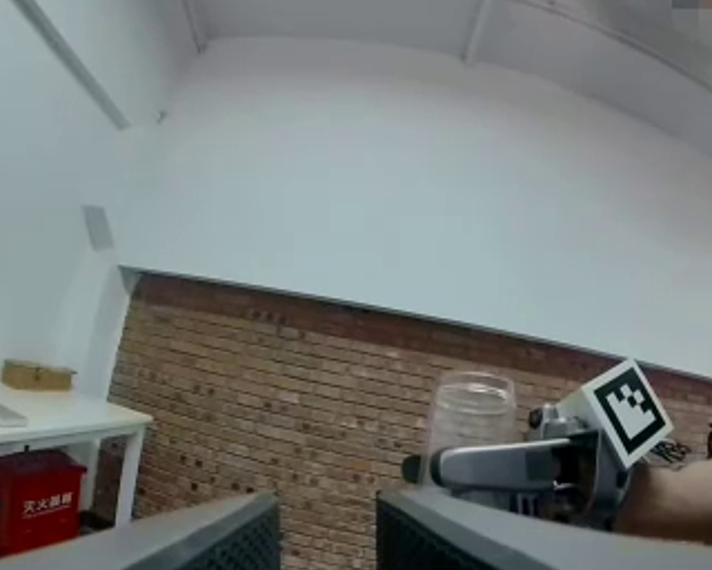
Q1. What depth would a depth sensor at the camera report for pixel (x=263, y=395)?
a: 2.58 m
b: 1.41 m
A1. b

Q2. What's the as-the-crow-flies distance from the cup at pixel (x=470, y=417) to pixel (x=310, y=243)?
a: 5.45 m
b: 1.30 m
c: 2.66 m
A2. b

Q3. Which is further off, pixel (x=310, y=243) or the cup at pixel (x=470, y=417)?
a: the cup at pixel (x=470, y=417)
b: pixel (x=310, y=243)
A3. b

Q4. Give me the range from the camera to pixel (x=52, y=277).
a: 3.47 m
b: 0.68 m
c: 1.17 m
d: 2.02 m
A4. c

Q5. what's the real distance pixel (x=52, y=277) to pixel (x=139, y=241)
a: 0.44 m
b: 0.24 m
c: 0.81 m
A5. a

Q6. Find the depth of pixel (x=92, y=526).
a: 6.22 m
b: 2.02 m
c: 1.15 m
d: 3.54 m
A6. c

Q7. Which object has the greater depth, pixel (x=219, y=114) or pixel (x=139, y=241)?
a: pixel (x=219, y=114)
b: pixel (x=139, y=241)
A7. a

